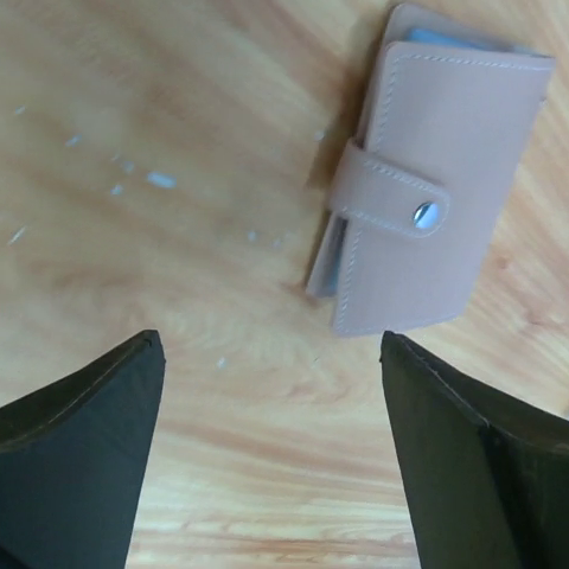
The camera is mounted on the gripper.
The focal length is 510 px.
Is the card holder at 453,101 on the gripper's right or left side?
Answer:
right
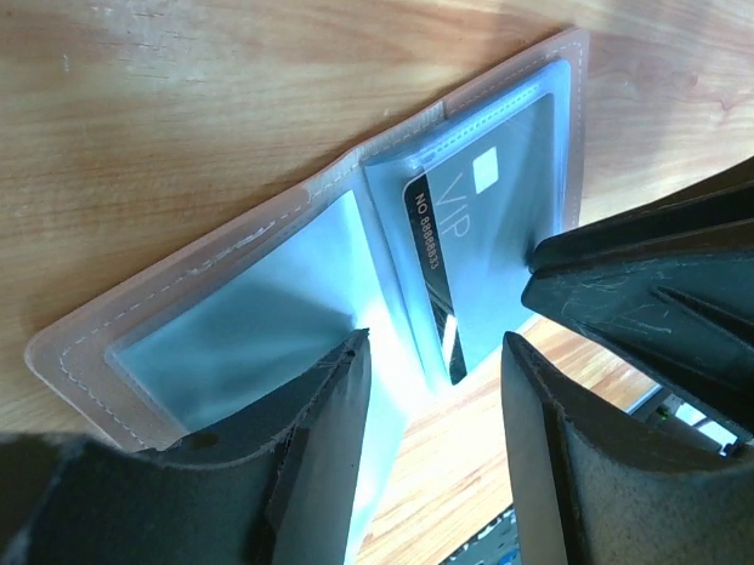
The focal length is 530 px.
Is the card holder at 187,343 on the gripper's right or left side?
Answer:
left
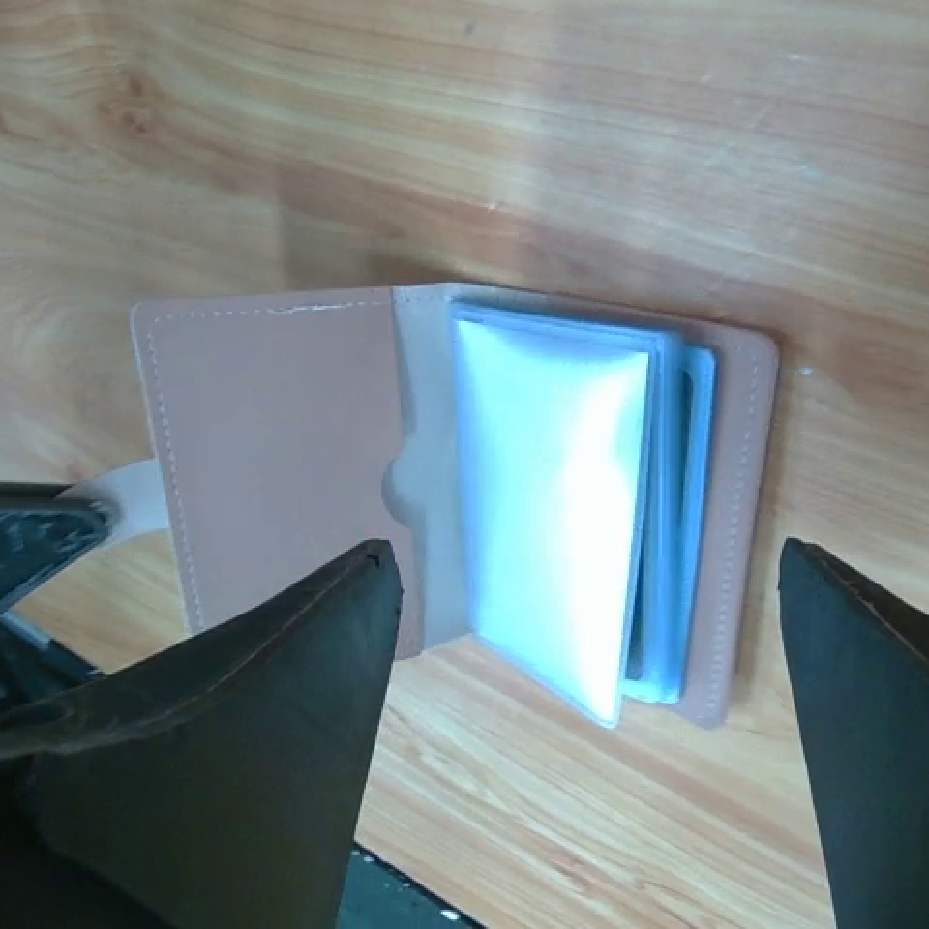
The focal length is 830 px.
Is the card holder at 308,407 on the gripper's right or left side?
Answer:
left
